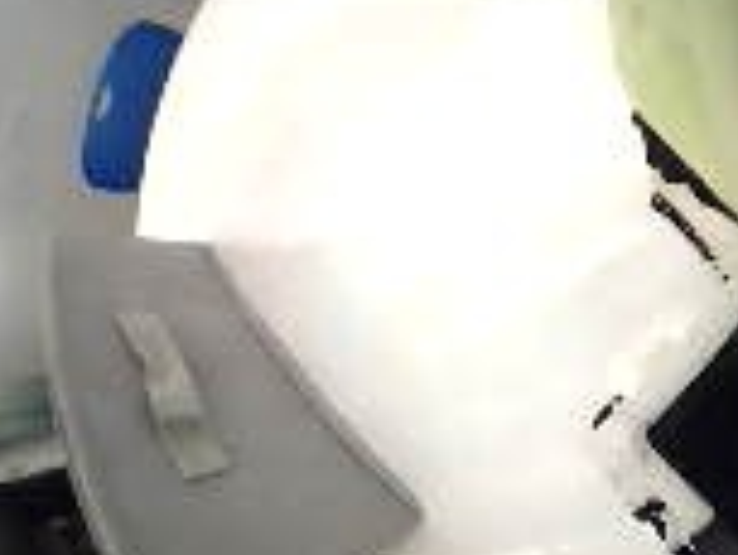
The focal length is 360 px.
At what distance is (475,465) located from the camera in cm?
17.3

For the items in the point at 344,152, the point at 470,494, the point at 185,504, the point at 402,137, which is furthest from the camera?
the point at 344,152

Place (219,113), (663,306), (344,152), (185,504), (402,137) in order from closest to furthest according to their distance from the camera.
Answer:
(663,306)
(185,504)
(402,137)
(344,152)
(219,113)

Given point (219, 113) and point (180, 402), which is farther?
point (219, 113)

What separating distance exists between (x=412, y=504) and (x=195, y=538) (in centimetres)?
12.5

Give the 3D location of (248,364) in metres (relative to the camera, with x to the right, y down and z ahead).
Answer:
(-0.087, 0.059, 0.257)

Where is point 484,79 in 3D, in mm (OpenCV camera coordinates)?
(54, -106, 172)

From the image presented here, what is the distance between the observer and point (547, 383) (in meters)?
0.147

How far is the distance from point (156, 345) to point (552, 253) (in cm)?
23.8

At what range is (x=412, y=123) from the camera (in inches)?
7.99

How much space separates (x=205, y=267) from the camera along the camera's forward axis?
33.8 cm

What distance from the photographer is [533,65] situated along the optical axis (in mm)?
154

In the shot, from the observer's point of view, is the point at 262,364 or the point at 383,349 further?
the point at 262,364

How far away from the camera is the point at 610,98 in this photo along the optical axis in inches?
5.04

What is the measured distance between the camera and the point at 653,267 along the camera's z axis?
116 mm

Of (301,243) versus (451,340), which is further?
(301,243)

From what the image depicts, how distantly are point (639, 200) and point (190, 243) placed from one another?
373 millimetres

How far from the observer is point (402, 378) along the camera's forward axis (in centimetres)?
20.6

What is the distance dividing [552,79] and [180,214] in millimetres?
425

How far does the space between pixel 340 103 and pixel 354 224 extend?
89mm

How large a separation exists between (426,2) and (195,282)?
0.274 meters

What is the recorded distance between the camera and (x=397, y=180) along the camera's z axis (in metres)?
0.209

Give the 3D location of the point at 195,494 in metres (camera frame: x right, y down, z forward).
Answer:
(-0.091, 0.100, 0.157)
